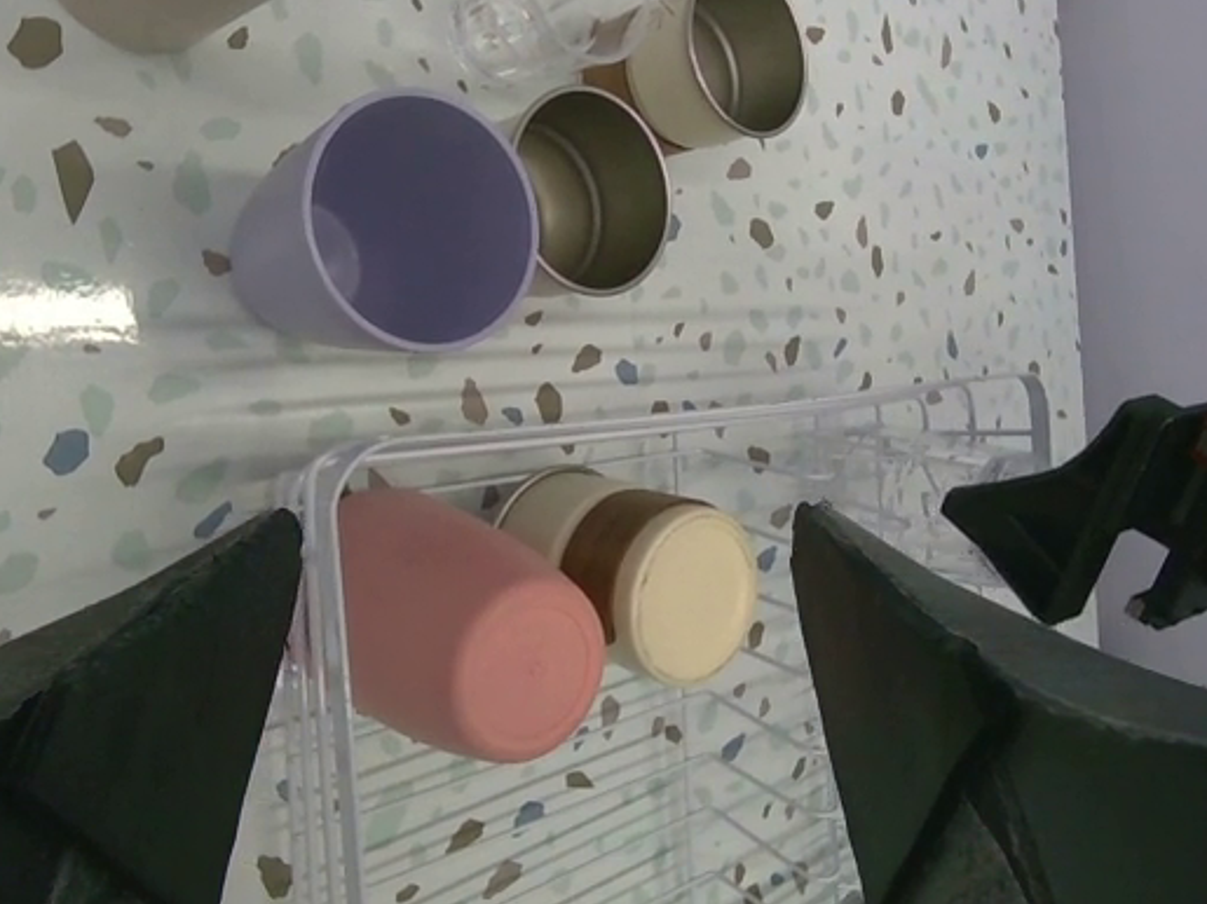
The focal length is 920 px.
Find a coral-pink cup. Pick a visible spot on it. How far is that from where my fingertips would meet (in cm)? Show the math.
Where the fingertips would meet: at (548, 519), depth ~ 14.8 cm
Coral-pink cup: at (476, 647), depth ~ 24.2 cm
Ahead = object depth - fingertip depth = 24.2 - 14.8 = 9.4 cm
Right of the fingertips ~ -2.4 cm
Down from the fingertips ~ 5.0 cm
Total distance = sqrt(ahead**2 + right**2 + down**2) = sqrt(9.4**2 + (-2.4)**2 + 5.0**2) = 10.9 cm
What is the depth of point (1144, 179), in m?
0.778
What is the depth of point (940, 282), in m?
0.640
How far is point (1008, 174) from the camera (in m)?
0.707
